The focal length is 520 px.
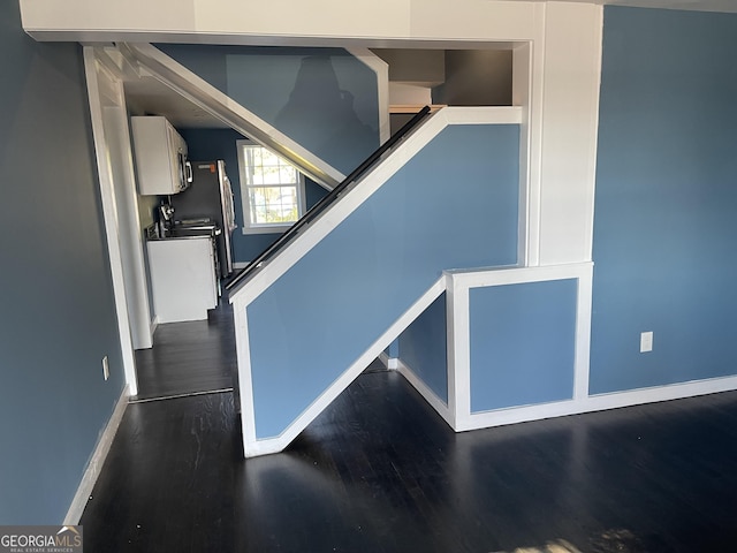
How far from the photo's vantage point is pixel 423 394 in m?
3.43

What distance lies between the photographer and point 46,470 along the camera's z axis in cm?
197

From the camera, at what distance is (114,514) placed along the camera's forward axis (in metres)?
2.30

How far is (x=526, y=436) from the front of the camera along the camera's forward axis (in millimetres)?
2881

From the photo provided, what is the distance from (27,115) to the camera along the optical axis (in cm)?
210

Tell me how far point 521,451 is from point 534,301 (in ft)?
2.68

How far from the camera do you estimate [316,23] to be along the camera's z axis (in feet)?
7.76

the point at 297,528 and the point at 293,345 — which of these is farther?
the point at 293,345

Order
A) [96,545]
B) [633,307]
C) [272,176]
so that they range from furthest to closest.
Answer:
1. [272,176]
2. [633,307]
3. [96,545]

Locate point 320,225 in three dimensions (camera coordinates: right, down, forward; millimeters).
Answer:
(-241, -259, 2643)

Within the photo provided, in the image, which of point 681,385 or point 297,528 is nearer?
point 297,528

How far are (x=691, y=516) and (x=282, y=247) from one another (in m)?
2.31

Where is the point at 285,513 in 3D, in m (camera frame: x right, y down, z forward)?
(-0.36, 1.03, 2.28)

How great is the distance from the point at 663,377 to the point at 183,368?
11.2 feet

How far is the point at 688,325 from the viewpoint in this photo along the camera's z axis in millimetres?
3219

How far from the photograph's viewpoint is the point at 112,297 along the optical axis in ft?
11.2

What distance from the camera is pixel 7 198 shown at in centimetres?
183

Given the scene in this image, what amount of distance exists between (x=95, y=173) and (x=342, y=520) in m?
2.48

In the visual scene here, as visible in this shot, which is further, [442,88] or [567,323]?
[442,88]

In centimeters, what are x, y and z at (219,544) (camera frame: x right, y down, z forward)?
(-60, 107, 209)

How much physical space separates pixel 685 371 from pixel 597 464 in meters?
1.16

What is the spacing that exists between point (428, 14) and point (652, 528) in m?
2.44

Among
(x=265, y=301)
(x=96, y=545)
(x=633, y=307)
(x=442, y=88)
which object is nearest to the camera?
(x=96, y=545)
